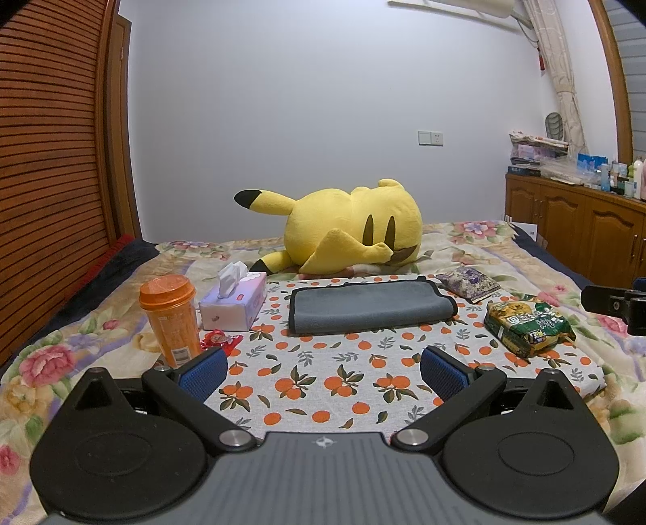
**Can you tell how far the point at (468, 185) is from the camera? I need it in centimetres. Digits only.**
183.1

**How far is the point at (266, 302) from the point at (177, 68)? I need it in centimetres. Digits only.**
186.3

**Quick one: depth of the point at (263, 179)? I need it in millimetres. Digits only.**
1777

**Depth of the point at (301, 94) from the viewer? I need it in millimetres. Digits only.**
1589

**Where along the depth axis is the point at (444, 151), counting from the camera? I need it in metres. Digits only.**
1.745

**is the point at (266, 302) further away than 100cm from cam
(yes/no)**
no

